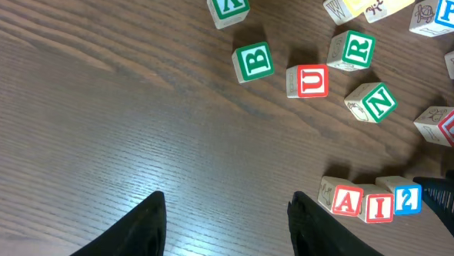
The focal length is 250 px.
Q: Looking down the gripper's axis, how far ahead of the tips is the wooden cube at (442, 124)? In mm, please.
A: Looks like 151 millimetres.
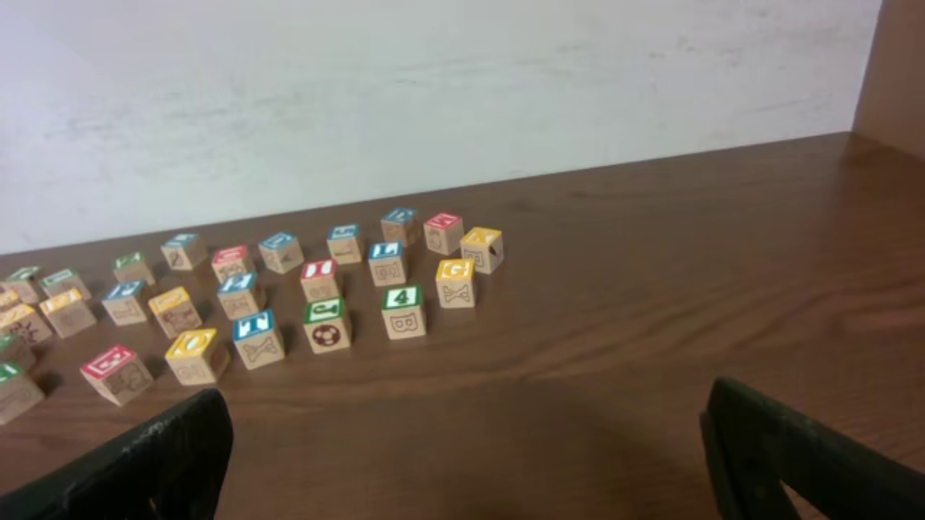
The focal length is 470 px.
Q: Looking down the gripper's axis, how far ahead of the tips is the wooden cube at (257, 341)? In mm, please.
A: Looks like 225 millimetres.
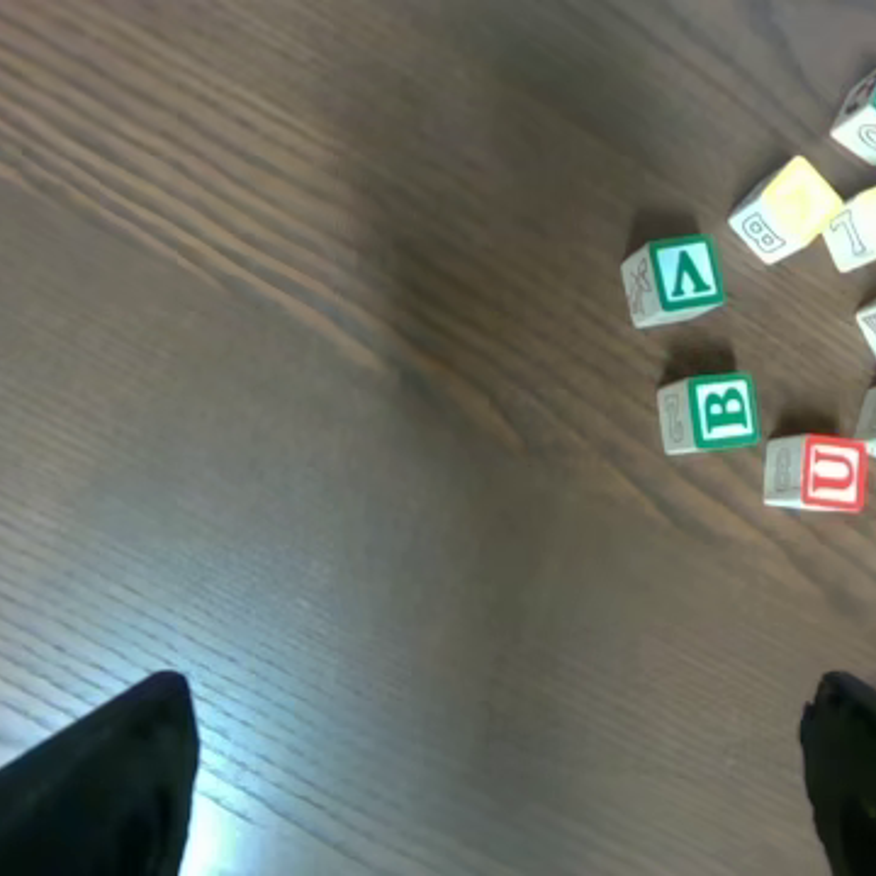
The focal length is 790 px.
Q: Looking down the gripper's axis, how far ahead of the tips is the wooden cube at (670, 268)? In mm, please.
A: Looks like 254 millimetres.
